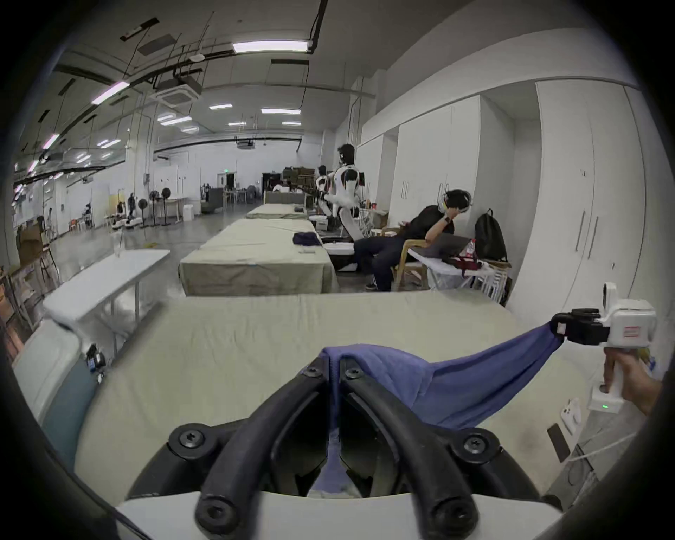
Which is the more faraway one, the surface at (323,176) or the surface at (276,104)? The surface at (276,104)
I want to know how far the surface at (242,303) is from the camera. 82 centimeters
whats closer to the camera the surface at (491,225) or the surface at (403,189) The surface at (491,225)
